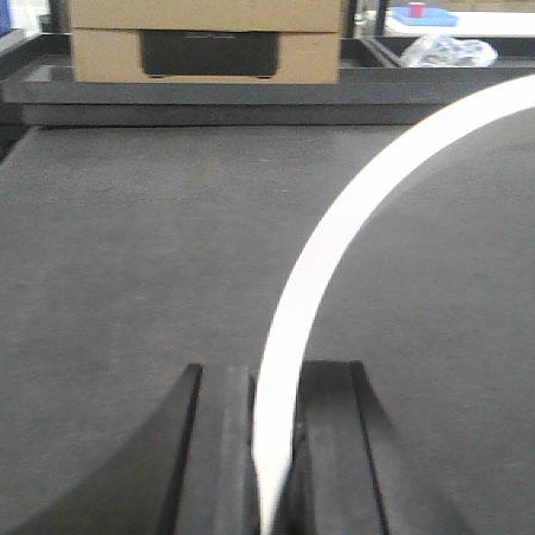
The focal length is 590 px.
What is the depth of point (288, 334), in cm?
10.9
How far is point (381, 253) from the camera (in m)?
0.669
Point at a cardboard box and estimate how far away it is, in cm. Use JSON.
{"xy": [143, 30], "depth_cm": 100.2}
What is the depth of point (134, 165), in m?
0.902
